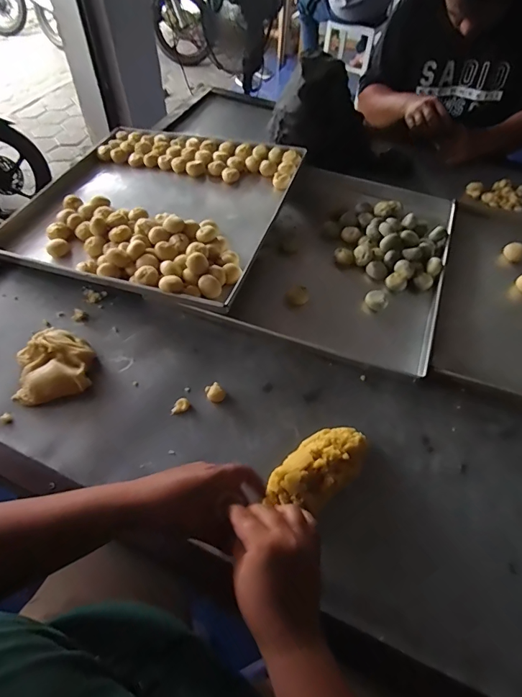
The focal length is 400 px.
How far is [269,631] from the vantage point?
34.4 centimetres

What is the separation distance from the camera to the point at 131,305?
72.1 cm

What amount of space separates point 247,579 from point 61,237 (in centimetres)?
70.0

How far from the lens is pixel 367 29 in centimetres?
222.8

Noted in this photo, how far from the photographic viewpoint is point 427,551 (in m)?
0.488

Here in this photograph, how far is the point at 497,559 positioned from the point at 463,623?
90 millimetres

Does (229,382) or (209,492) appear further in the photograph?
(229,382)

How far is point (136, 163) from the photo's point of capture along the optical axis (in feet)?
3.100

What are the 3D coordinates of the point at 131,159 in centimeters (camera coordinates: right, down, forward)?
(-30.9, -44.9, 94.9)

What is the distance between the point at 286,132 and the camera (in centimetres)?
91.5

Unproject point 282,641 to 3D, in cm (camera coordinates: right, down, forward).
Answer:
(1.8, 25.1, 34.2)

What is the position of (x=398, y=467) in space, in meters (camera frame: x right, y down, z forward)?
(0.193, 0.167, 0.559)

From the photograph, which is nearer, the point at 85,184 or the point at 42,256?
the point at 42,256

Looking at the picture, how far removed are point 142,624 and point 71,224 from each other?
705 millimetres

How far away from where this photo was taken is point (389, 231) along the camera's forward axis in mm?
785

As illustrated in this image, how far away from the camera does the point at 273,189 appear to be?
861mm

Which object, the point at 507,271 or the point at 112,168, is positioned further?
the point at 112,168

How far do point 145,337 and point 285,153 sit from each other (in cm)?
54.0

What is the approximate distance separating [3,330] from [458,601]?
0.776 meters

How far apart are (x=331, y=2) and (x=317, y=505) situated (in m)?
2.556

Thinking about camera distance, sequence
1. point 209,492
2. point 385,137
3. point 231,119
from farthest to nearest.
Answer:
point 231,119 > point 385,137 > point 209,492

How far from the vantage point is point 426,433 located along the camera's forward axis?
1.945ft

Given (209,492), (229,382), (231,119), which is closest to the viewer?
(209,492)
